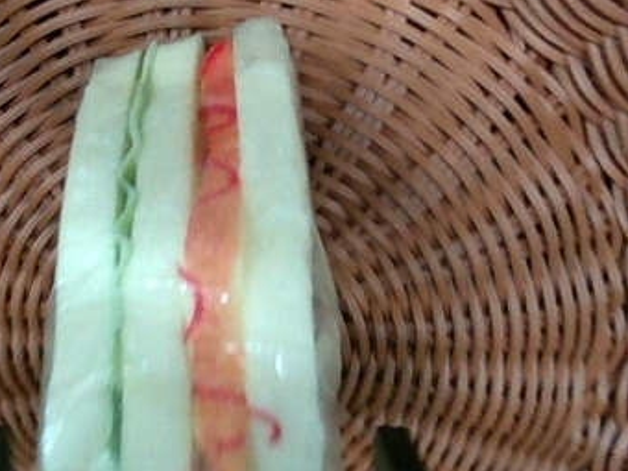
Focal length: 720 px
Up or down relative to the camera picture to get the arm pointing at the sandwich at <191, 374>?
up
